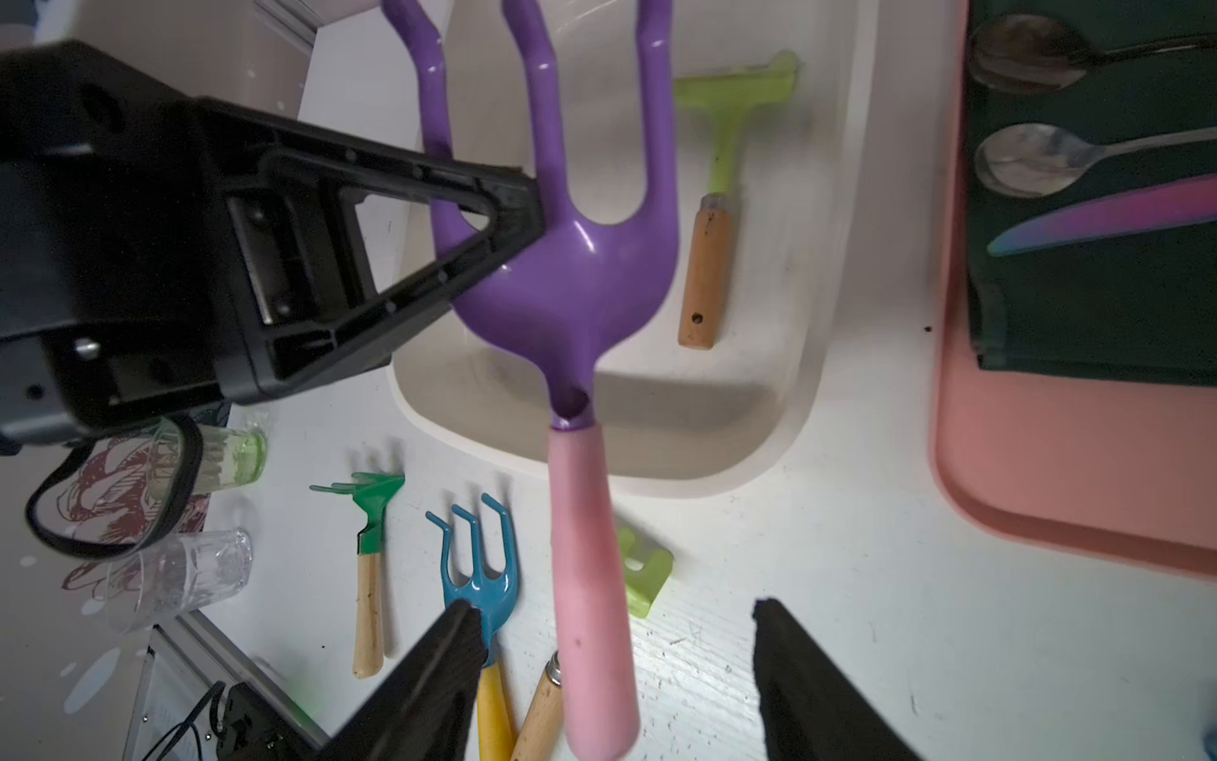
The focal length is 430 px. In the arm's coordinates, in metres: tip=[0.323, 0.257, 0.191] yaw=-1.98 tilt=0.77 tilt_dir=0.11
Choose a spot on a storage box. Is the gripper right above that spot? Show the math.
Storage box: pixel (811, 370)
Where the gripper would land: (743, 522)
Error right in the image ~ 0.044 m
Error up in the image ~ 0.068 m
Image right, in the arm's axes = (cos(yaw), sin(yaw)) = (cos(-1.98), sin(-1.98)) = (-0.398, -0.917)
Image up, in the arm's axes = (-sin(yaw), cos(yaw)) = (0.917, -0.398)
Move = error right * image right + error up * image up = 0.044 * (-0.398, -0.917) + 0.068 * (0.917, -0.398) = (0.045, -0.067) m
Target = tip + move = (0.323, 0.257) + (0.045, -0.067) = (0.368, 0.190) m
Length of the move = sqrt(0.045**2 + (-0.067)**2) = 0.081 m
Lined up (within 0.02 m)? 0.081 >= 0.02, so no
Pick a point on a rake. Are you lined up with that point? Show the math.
Rake: pixel (579, 276)
Where the gripper would land: (743, 522)
Error right in the image ~ -0.015 m
Error up in the image ~ 0.082 m
Image right, in the arm's axes = (cos(yaw), sin(yaw)) = (cos(-1.98), sin(-1.98)) = (-0.398, -0.917)
Image up, in the arm's axes = (-sin(yaw), cos(yaw)) = (0.917, -0.398)
Move = error right * image right + error up * image up = -0.015 * (-0.398, -0.917) + 0.082 * (0.917, -0.398) = (0.081, -0.019) m
Target = tip + move = (0.323, 0.257) + (0.081, -0.019) = (0.404, 0.238) m
Length of the move = sqrt(0.081**2 + (-0.019)**2) = 0.083 m
Lined up (within 0.02 m)? 0.083 >= 0.02, so no
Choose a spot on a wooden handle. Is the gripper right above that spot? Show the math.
Wooden handle: pixel (718, 197)
Where the gripper would land: (743, 522)
Error right in the image ~ -0.001 m
Error up in the image ~ 0.183 m
Image right, in the arm's axes = (cos(yaw), sin(yaw)) = (cos(-1.98), sin(-1.98)) = (-0.398, -0.917)
Image up, in the arm's axes = (-sin(yaw), cos(yaw)) = (0.917, -0.398)
Move = error right * image right + error up * image up = -0.001 * (-0.398, -0.917) + 0.183 * (0.917, -0.398) = (0.168, -0.072) m
Target = tip + move = (0.323, 0.257) + (0.168, -0.072) = (0.491, 0.185) m
Length of the move = sqrt(0.168**2 + (-0.072)**2) = 0.183 m
Lined up (within 0.02 m)? 0.183 >= 0.02, so no
